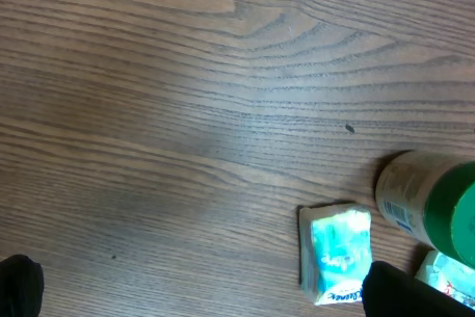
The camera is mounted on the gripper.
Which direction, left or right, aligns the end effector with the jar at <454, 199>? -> Right
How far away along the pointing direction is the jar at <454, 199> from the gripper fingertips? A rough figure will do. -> 0.10 m
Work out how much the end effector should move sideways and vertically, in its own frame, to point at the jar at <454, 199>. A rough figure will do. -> Right by 0.15 m, down by 0.04 m
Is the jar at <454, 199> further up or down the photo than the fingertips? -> Up
